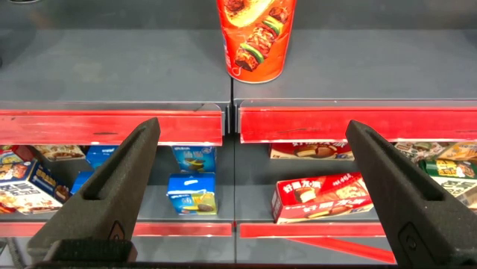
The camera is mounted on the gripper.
The blue box located at (x=191, y=189) measures 0.088 meters across.
